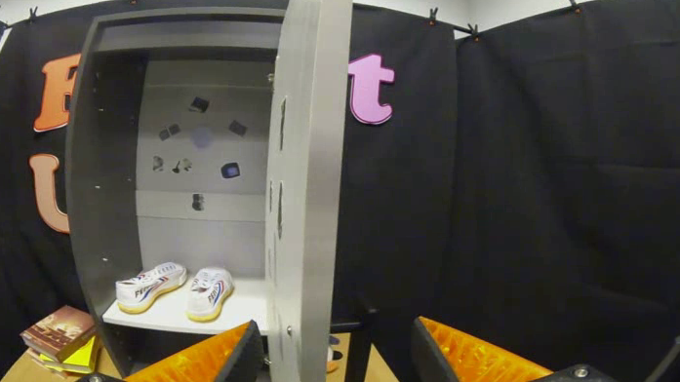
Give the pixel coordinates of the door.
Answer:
[308,201]

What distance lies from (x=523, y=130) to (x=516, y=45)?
0.309 meters

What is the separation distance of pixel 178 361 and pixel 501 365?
11.7 centimetres

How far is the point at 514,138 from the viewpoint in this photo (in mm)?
812

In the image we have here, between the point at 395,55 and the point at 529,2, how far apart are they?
563 millimetres

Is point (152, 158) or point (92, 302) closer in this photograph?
point (92, 302)

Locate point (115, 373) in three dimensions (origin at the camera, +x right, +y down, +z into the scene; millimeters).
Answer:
(-576, 535, 528)

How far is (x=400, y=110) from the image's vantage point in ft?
3.086

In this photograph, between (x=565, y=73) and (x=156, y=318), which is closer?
(x=156, y=318)

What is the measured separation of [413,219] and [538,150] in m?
0.452

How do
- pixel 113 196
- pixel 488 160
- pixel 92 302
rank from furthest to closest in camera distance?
1. pixel 488 160
2. pixel 113 196
3. pixel 92 302

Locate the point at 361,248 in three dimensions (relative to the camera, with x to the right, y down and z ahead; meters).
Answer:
(0.065, 0.202, 0.954)

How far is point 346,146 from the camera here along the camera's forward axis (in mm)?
918

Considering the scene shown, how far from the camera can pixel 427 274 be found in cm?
101.4

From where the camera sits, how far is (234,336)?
4.75 inches

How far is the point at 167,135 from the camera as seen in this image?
2.175 ft

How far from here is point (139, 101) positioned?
2.018 ft

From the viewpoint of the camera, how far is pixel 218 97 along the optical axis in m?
0.684
